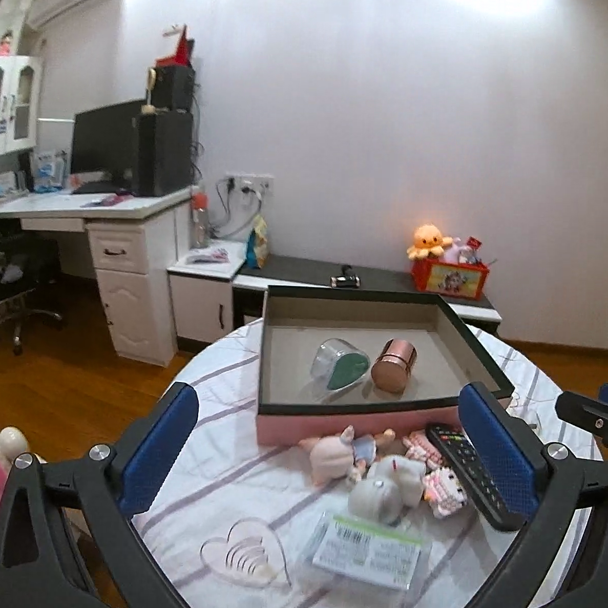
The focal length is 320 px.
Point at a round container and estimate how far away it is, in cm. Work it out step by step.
Position in the image: (391, 371)
Endpoints: (384, 390), (402, 340)
Size in the image = √((402 - 384)² + (390 - 340)²) = 53 px
True size ≈ 6.4 cm
Distance from the camera = focal length × true size / size in the image = 320 × 6.4 / 53 = 38.6 cm
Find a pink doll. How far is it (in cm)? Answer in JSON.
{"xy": [337, 457], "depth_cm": 24.5}
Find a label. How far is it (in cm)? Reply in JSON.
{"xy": [368, 553], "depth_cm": 16.3}
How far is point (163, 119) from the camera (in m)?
1.011
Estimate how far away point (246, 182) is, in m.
1.413
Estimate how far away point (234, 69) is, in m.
1.183
